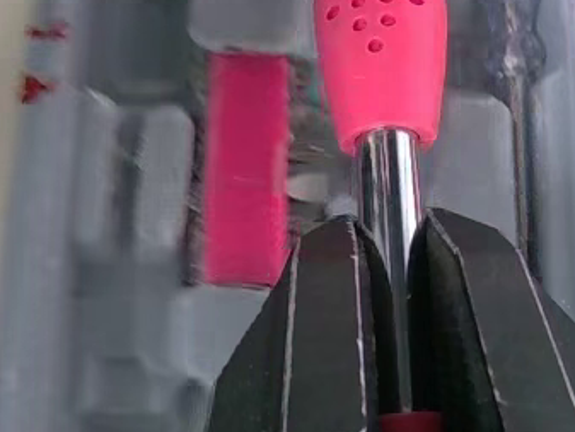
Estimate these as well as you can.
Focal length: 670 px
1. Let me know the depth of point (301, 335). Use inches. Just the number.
2.6
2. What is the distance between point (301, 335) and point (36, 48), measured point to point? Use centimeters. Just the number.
9.9
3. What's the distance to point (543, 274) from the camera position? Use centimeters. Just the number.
13.6
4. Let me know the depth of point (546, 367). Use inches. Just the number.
2.4
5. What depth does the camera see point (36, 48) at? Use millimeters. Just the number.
137
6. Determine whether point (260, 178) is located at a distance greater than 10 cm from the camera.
Yes.
